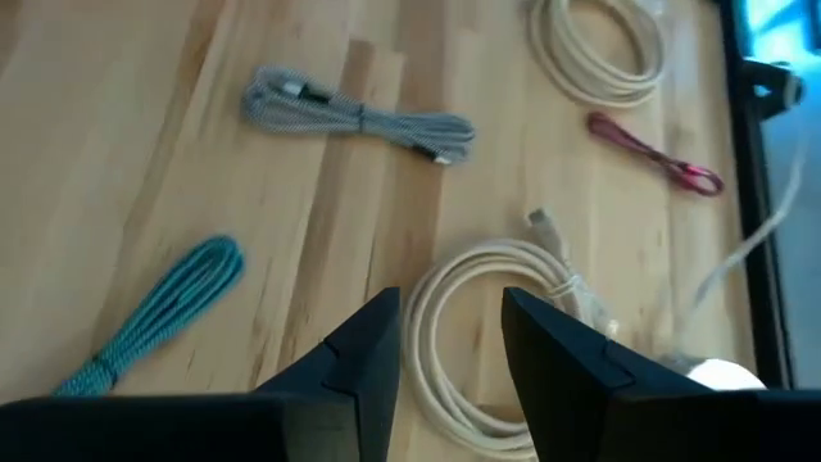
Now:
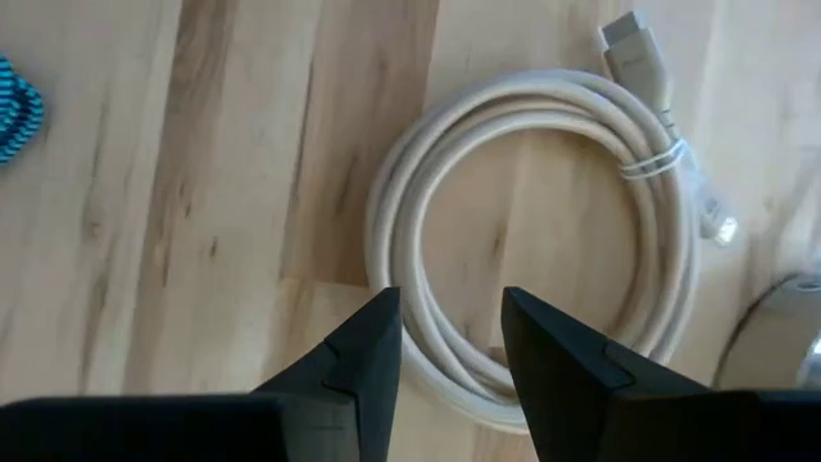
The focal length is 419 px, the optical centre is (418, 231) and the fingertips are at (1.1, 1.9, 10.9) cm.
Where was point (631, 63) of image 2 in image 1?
[545, 234]
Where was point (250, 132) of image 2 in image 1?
[341, 274]
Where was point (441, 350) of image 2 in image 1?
[449, 402]
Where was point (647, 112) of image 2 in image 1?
[555, 260]
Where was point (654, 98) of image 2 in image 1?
[558, 253]
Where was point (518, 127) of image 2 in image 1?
[485, 271]
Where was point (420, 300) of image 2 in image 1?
[436, 373]
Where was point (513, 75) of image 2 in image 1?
[480, 242]
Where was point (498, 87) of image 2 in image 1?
[473, 249]
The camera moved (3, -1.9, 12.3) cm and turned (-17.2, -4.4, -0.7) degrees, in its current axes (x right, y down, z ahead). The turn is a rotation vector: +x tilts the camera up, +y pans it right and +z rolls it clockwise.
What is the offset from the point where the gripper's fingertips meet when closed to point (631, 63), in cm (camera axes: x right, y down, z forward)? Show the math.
In image 1: (545, 234)
Lens distortion: too large to triangulate
Estimated depth ~ 17.6 cm
Right of the camera = (x - centre x) * depth / focal length = (631 - 418) * 17.6 / 419 = 8.9 cm
Down from the camera = (y - centre y) * depth / focal length = (63 - 231) * 17.6 / 419 = -7.1 cm
From the fingertips = (right, down, depth) - fingertips = (8.9, -7.1, 17.6) - (1.1, 1.9, 10.9) = (7.8, -9.0, 6.7) cm
Between the fingers? no
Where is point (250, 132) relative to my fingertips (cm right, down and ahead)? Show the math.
In image 1: (341, 274)
Lens distortion: small
Without the rotation = (341, 274) rotated by (17.2, 4.4, 0.7) degrees = (373, 146)
Disparity in x = 373 - 250 = 123 px
Pixels from centre = 373 - 418 = -45 px
Depth = (focal length * move right - pixels from centre * move ahead) / disparity = (419 * 3 - (-45) * 12.3) / 123 = (1257 - (-553.5)) / 123 = 1810.5 / 123 = 14.7 cm
Right of the camera = (x - centre x) * depth / focal length = (250 - 418) * 14.7 / 419 = -5.9 cm
Down from the camera = (y - centre y) * depth / focal length = (132 - 231) * 14.7 / 419 = -3.5 cm
From the fingertips = (right, down, depth) - fingertips = (-5.9, -3.5, 14.7) - (1.1, 1.9, 10.9) = (-7.0, -5.4, 3.8) cm
Between the fingers? no
